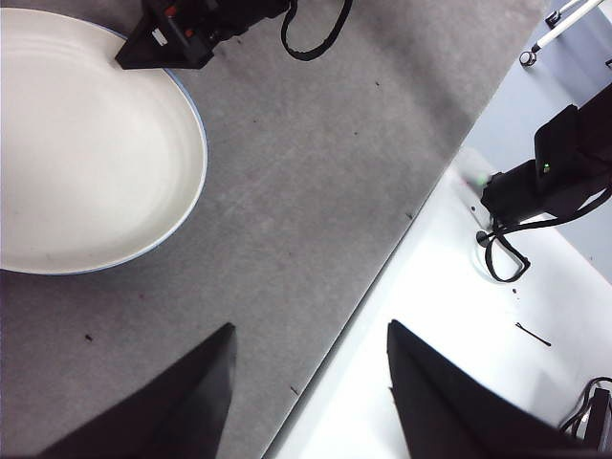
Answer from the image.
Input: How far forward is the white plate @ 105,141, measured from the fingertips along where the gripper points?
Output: Approximately 23.4 cm.
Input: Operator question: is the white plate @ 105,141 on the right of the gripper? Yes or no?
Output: No.
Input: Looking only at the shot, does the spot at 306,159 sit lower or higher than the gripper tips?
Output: Higher.
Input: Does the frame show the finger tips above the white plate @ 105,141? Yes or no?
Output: No.
